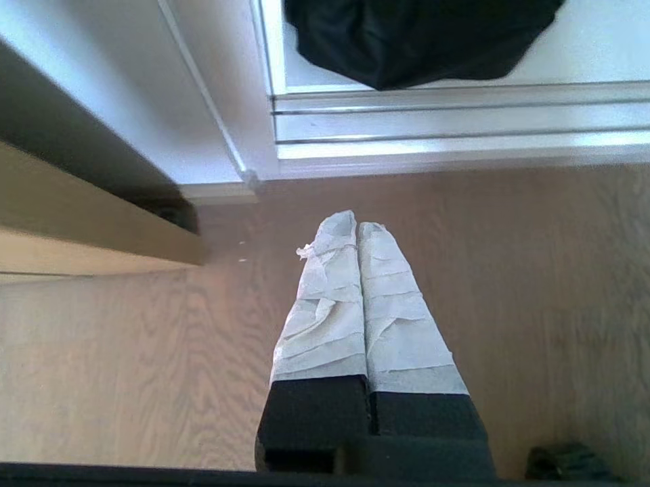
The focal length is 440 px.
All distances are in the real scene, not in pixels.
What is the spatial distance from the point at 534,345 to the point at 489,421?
0.135 meters

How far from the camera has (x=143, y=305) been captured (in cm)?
64.9

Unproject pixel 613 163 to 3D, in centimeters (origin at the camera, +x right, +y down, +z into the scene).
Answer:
(46.6, -13.0, 72.8)

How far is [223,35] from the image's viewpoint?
0.918ft

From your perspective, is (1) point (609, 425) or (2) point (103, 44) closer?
(2) point (103, 44)

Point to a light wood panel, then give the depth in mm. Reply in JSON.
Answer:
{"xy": [11, 230], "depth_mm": 203}

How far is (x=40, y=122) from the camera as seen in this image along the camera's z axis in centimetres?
34.1

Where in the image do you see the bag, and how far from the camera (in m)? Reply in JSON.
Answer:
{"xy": [418, 37], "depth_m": 0.557}

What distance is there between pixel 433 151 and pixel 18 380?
2.267 ft

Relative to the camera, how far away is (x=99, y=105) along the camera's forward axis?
13.08 inches

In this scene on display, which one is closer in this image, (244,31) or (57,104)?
(244,31)

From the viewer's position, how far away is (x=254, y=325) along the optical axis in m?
0.659

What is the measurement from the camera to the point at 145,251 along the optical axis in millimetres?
392

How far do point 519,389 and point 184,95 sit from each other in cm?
62.5

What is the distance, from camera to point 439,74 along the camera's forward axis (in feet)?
1.865

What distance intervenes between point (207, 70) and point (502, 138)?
1.540 ft

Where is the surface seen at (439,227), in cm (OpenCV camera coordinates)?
(17.7, -2.5, 69.7)

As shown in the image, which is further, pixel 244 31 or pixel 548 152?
pixel 548 152

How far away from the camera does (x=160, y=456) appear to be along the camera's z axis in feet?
2.052
